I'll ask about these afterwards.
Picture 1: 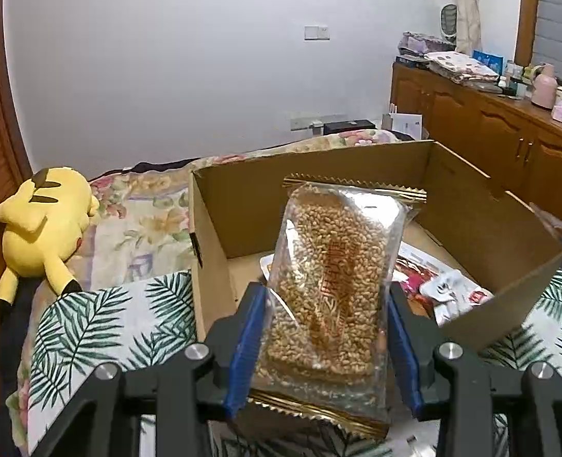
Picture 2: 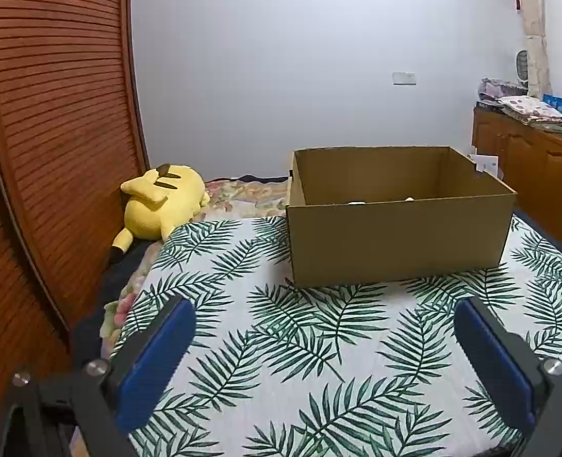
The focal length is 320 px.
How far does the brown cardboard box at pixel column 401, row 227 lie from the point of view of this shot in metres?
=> 0.358
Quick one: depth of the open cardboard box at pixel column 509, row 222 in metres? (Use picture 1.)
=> 0.264
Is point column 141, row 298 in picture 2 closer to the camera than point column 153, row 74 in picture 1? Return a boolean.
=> True
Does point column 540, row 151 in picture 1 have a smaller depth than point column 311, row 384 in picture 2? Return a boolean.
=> False
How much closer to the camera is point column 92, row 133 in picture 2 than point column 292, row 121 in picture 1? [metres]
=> 1.170
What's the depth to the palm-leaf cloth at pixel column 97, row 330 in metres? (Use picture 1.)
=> 0.297
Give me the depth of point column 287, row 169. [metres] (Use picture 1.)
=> 0.340
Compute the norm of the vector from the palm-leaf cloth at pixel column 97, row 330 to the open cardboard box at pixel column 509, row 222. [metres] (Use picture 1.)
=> 0.458
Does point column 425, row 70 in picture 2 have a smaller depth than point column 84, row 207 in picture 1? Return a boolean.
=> False
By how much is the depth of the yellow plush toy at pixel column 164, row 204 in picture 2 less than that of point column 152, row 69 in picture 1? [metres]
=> 0.526
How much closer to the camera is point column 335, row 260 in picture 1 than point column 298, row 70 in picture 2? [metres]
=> 1.769
